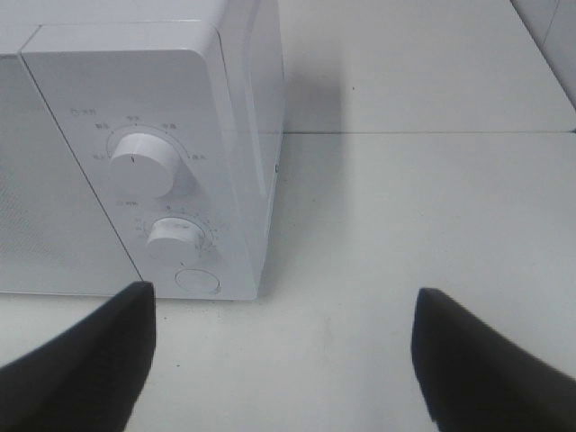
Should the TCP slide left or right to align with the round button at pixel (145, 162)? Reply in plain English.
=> Left, judging by the image.
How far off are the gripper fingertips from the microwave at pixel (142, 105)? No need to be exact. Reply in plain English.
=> I estimate 161 millimetres.
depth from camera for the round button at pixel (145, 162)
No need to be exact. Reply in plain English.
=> I'd say 246 millimetres.
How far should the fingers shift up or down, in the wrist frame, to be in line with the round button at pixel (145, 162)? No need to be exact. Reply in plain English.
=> I'd say 4 millimetres up.
